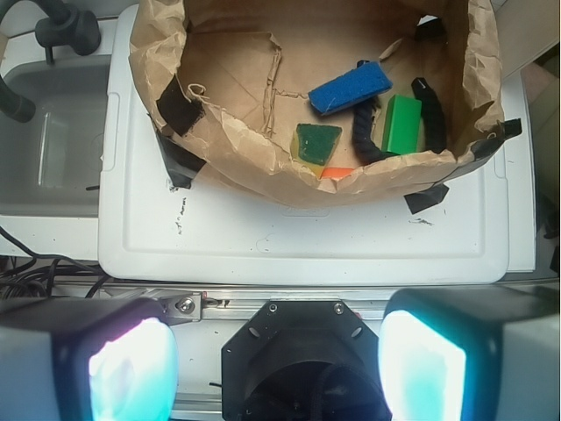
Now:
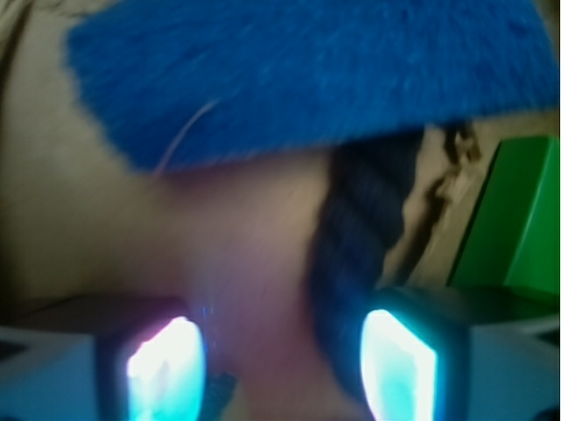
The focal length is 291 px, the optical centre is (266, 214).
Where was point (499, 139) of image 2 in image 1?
[388, 101]
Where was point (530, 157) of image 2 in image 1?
[392, 101]
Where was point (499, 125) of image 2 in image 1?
[387, 97]
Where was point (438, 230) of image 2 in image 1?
[373, 124]
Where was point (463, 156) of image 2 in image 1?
[377, 107]
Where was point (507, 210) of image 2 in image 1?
[390, 115]
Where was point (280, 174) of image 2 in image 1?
[331, 119]
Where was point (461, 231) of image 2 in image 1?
[383, 126]
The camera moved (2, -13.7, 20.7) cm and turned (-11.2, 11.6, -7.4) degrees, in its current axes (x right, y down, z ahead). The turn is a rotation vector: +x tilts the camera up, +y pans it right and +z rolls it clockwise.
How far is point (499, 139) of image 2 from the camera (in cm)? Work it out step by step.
Match in image 1: (388, 101)
Lens distortion: too large to triangulate
Estimated depth ≈ 7.2 cm
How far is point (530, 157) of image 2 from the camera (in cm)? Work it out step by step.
Match in image 1: (392, 101)
Lens distortion: too large to triangulate
Estimated depth ≈ 6.3 cm
